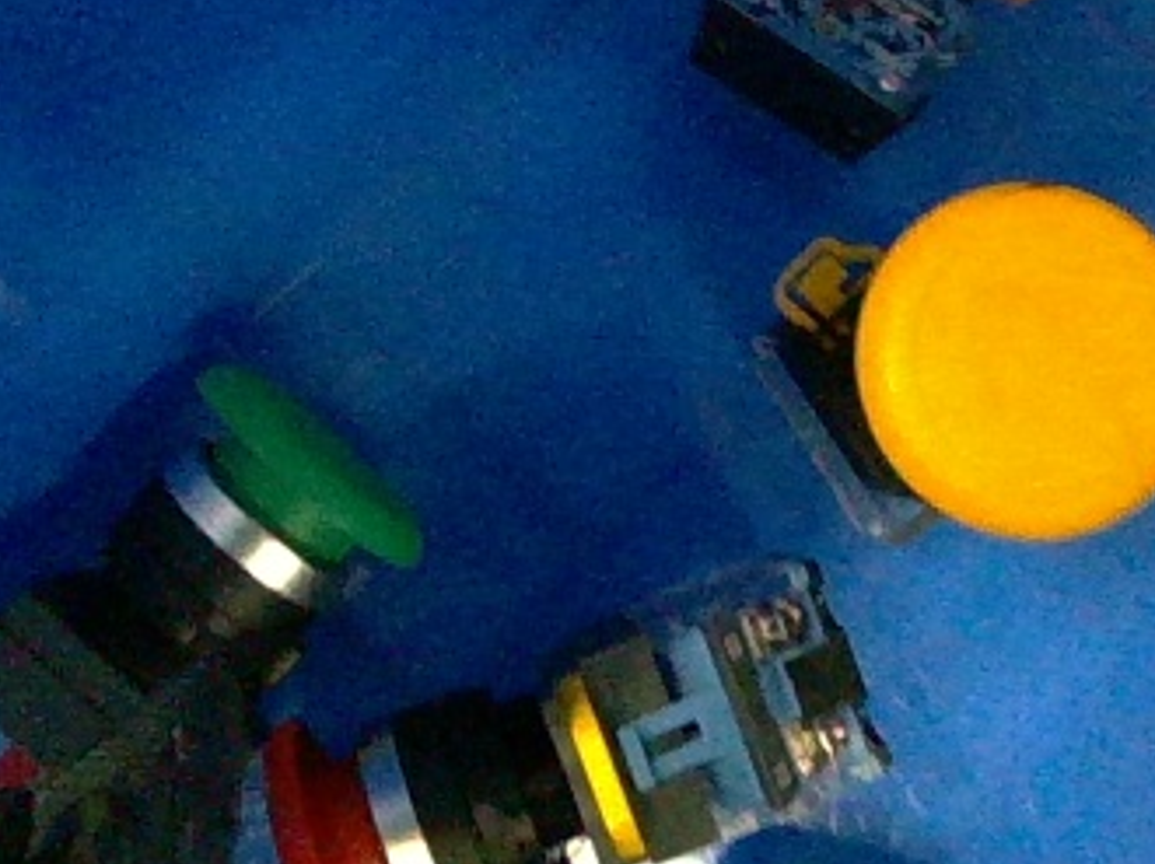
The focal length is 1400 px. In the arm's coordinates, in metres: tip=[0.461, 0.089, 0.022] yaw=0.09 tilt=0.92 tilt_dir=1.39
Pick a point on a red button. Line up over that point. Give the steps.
Red button: pixel (460, 816)
Where the gripper would land: (497, 775)
Gap right in the picture ~ -0.004 m
Gap up in the picture ~ -0.005 m
Picture right, in the arm's axes = (cos(yaw), sin(yaw)) = (cos(0.09), sin(0.09)) = (0.996, 0.090)
Picture up, in the arm's axes = (-sin(yaw), cos(yaw)) = (-0.090, 0.996)
Move = gap right * picture right + gap up * picture up = -0.004 * (0.996, 0.090) + (-0.005) * (-0.090, 0.996) = (-0.004, -0.005) m
Goal = tip + move = (0.461, 0.089) + (-0.004, -0.005) = (0.457, 0.084) m
Distance to move = sqrt((-0.004)**2 + (-0.005)**2) = 0.006 m
Lined up before the move (within 0.02 m)? 0.006 < 0.02, so yes
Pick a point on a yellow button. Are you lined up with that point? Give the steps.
Yellow button: pixel (1030, 358)
Where the gripper would land: (497, 775)
Gap right in the picture ~ 0.037 m
Gap up in the picture ~ 0.039 m
Picture right, in the arm's axes = (cos(yaw), sin(yaw)) = (cos(0.09), sin(0.09)) = (0.996, 0.090)
Picture up, in the arm's axes = (-sin(yaw), cos(yaw)) = (-0.090, 0.996)
Move = gap right * picture right + gap up * picture up = 0.037 * (0.996, 0.090) + 0.039 * (-0.090, 0.996) = (0.033, 0.042) m
Goal = tip + move = (0.461, 0.089) + (0.033, 0.042) = (0.494, 0.131) m
Distance to move = sqrt(0.033**2 + 0.042**2) = 0.053 m
Lined up (within 0.02 m)? 0.053 >= 0.02, so no
